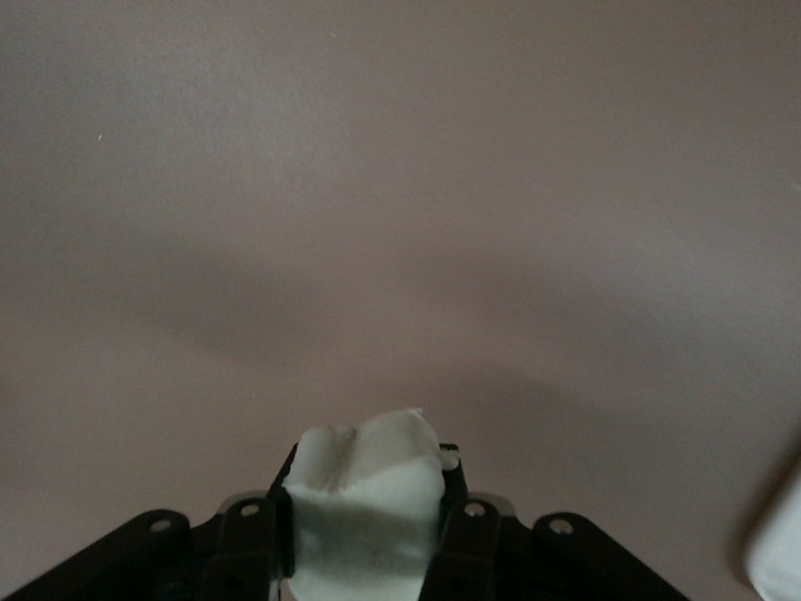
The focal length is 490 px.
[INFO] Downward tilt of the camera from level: 79°
